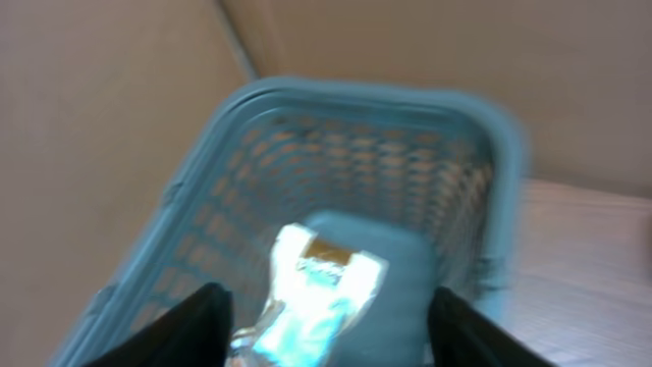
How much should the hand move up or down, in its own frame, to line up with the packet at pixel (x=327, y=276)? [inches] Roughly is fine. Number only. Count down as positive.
10
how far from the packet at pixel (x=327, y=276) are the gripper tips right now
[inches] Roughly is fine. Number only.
15
